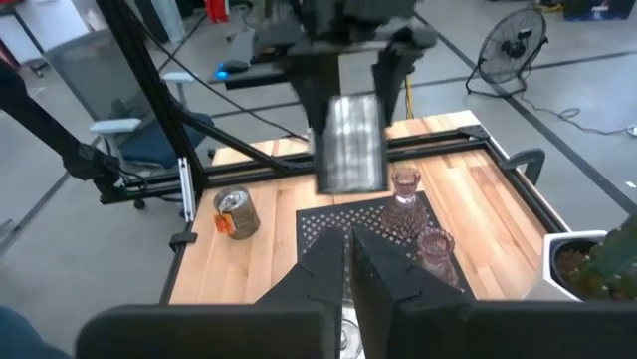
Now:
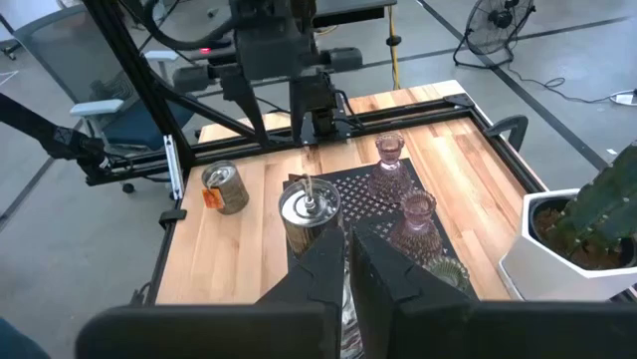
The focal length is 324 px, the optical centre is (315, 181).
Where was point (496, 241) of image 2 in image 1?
[513, 280]
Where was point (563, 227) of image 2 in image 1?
[588, 272]
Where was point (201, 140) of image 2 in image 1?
[215, 162]
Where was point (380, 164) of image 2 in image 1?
[395, 197]
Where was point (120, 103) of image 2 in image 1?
[138, 122]
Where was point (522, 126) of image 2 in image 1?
[539, 160]
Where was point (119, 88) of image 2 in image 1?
[138, 106]
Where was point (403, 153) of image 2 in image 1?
[419, 186]
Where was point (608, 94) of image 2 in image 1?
[625, 125]
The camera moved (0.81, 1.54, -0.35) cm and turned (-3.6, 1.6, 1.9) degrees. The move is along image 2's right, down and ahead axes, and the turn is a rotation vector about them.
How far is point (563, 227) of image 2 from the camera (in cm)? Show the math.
Same point in image 1: (588, 272)
Lens distortion: small
Corrected for the turn = (588, 272) rotated by (3.6, -1.6, -1.9) degrees = (572, 240)
Disparity in y = 240 - 227 = 13 px
Pixels from centre = 240 - 181 = 59 px
Depth = (focal length × move down - pixels from centre × move ahead) / disparity = (324 × 1.54 - 59 × (-0.35)) / 13 = (498.96 - (-20.65)) / 13 = 519.61 / 13 = 40.0 cm
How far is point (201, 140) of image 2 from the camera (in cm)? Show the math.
Same point in image 1: (215, 162)
Lens distortion: small
Corrected for the turn = (215, 162) rotated by (3.6, -1.6, -1.9) degrees = (204, 145)
Disparity in y = 145 - 140 = 5 px, too small to triangulate
Depth by eye ≈ 91.4 cm
